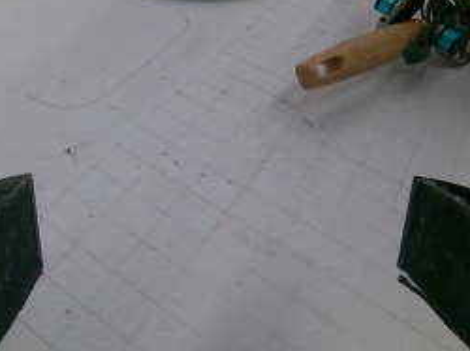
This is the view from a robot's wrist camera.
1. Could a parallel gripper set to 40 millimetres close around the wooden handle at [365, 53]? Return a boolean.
true
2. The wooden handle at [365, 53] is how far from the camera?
260 millimetres
